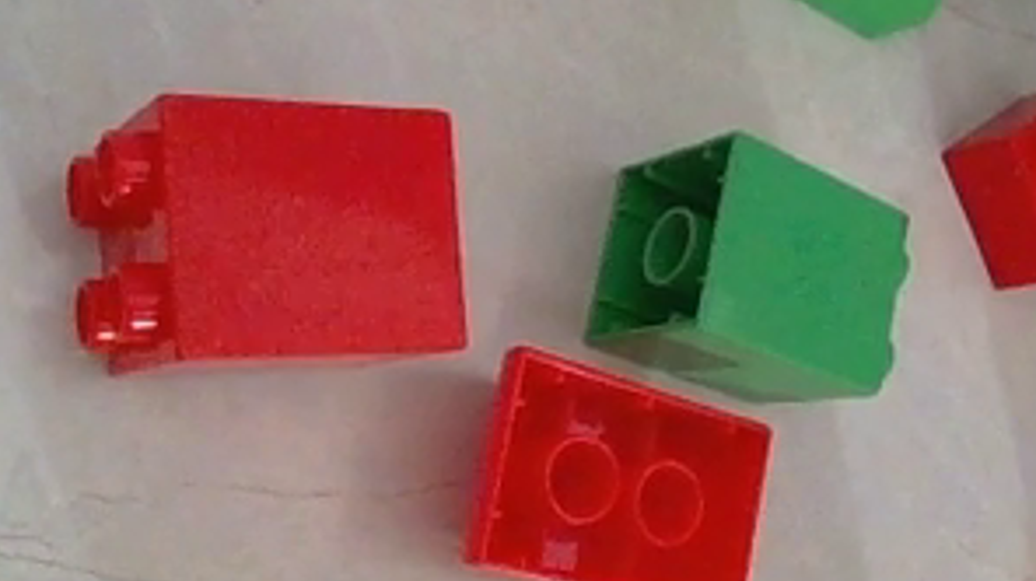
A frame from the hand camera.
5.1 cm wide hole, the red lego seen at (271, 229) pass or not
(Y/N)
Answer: Y.
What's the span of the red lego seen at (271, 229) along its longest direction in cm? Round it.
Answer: 5 cm, roughly.
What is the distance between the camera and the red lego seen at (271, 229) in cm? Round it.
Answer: 17 cm.
